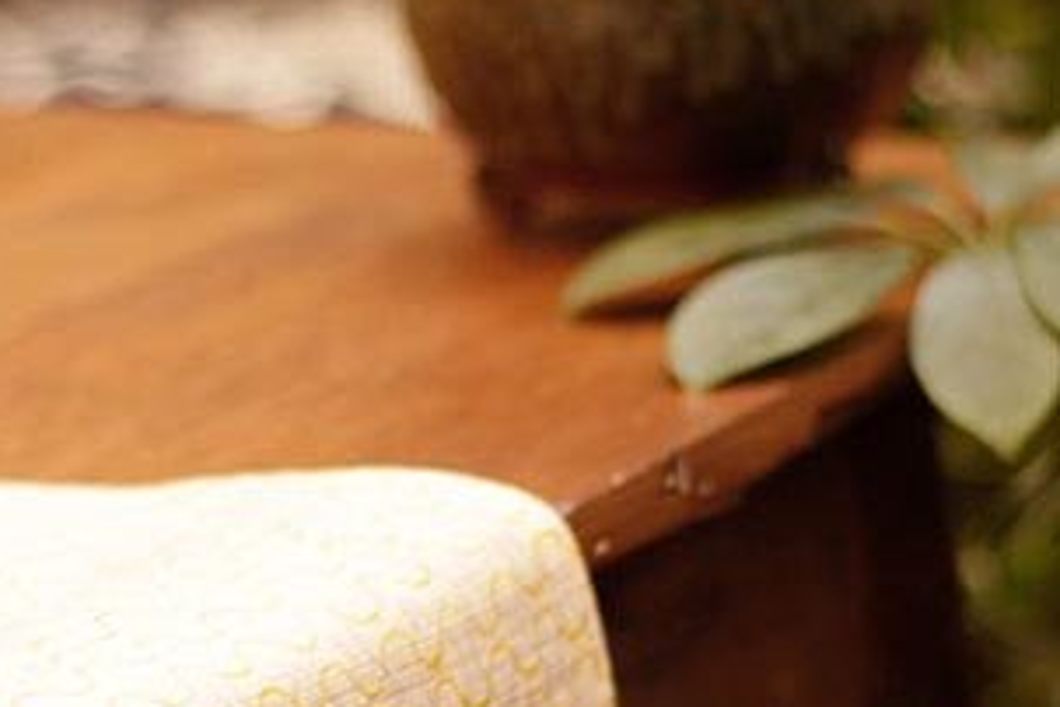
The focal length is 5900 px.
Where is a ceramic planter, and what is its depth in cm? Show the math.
Location: (666, 54)
Edges: (435, 75), (925, 26)
Span in the image = √((925 - 435)² + (75 - 26)²) = 492 px
True span ≈ 15.4 cm
Depth = focal length · true span / span in the image = 5900 · 15.4 / 492 = 184.7 cm
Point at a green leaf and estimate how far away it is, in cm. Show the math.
Location: (715, 243)
Edges: (564, 288), (907, 187)
Span in the image = √((907 - 564)² + (288 - 187)²) = 358 px
True span ≈ 10.8 cm
Depth = focal length · true span / span in the image = 5900 · 10.8 / 358 = 178.0 cm
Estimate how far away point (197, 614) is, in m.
1.510
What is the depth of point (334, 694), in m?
1.503
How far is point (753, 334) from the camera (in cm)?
172.9
